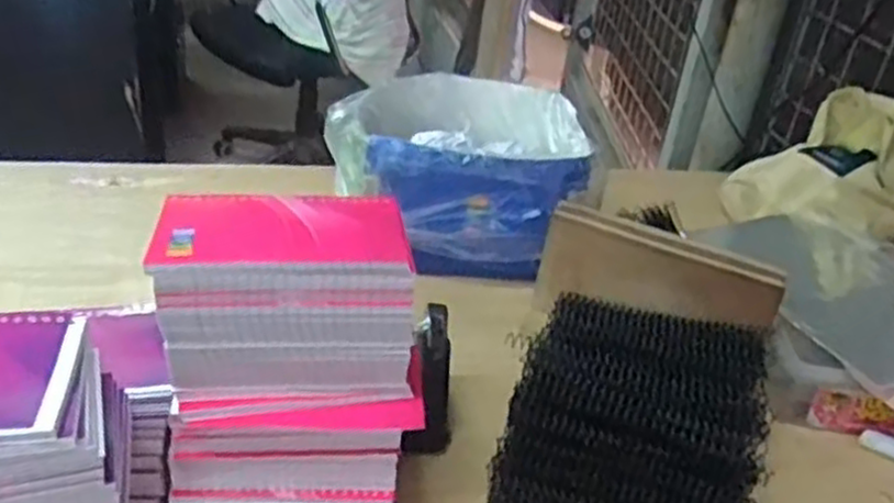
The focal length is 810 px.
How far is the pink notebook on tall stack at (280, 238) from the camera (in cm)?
43.1
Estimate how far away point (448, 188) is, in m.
0.776
